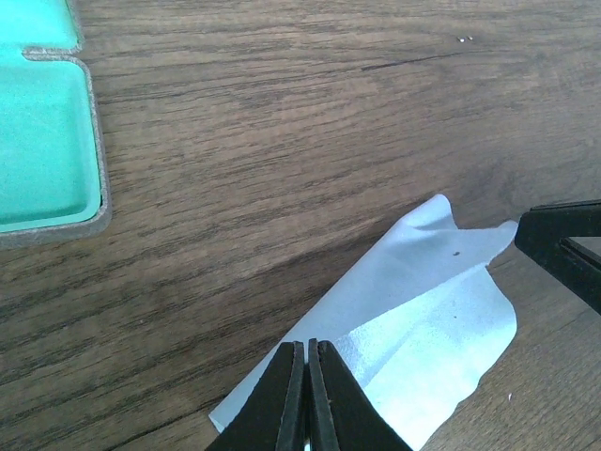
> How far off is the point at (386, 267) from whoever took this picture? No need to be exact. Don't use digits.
Six inches
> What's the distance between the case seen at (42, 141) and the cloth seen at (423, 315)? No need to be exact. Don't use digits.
Six inches
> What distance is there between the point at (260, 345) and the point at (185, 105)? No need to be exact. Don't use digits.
Four inches
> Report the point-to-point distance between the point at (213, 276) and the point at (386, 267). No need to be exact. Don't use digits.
Three inches
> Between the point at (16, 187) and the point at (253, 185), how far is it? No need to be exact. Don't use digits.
Three inches
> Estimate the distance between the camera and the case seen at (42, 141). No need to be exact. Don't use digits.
Five inches
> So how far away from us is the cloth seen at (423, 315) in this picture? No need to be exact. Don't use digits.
Six inches
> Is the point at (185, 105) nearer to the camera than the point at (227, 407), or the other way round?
The point at (227, 407)
